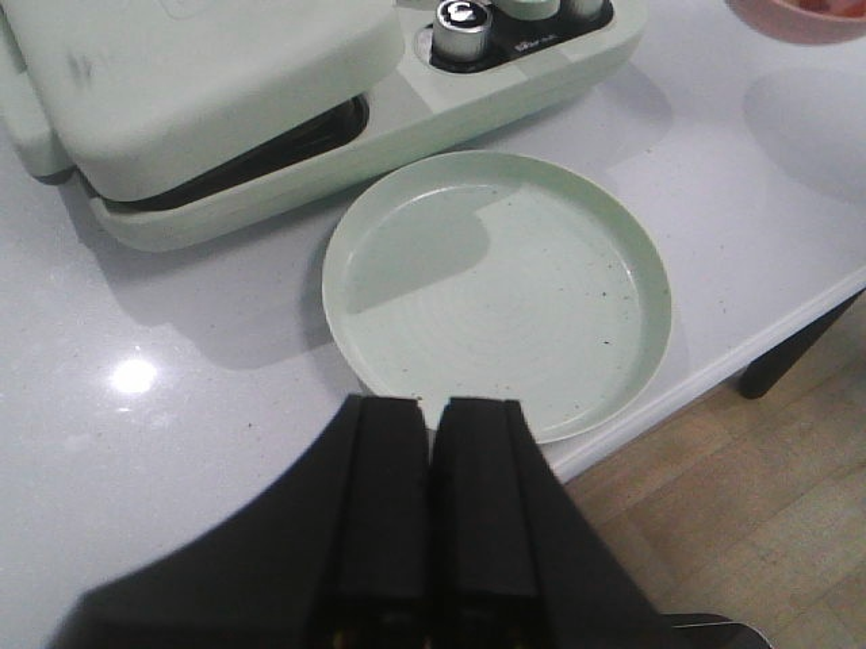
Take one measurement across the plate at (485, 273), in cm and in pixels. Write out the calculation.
True size ≈ 18.2 cm
Edge pixels: (324, 272), (670, 316)
Size in the image = √((670 - 324)² + (316 - 272)²) = 349 px
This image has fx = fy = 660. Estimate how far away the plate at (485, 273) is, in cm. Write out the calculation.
Depth = focal length × true size / size in the image = 660 × 18.2 / 349 = 34.4 cm
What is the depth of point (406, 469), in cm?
9.4
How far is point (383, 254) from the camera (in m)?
0.371
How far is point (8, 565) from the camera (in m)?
0.280
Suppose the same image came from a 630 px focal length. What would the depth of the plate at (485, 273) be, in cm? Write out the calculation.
Depth = focal length × true size / size in the image = 630 × 18.2 / 349 = 32.9 cm
